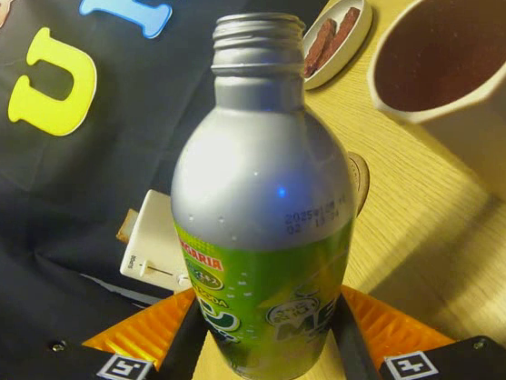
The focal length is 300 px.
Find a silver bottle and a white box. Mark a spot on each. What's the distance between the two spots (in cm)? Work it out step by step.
Silver bottle: pixel (261, 198), depth ≈ 8.0 cm
White box: pixel (153, 245), depth ≈ 46.1 cm
Gap across the image ≈ 23.3 cm
Depth gap = 46.1 − 8.0 = 38.1 cm
Total distance = √(gap across the image² + depth gap²) = √(23.3² + 38.1²) = 44.7 cm
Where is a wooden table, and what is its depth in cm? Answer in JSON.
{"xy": [497, 271], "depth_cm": 13.8}
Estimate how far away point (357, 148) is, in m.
0.335
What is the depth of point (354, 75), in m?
0.399
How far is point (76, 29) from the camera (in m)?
0.604
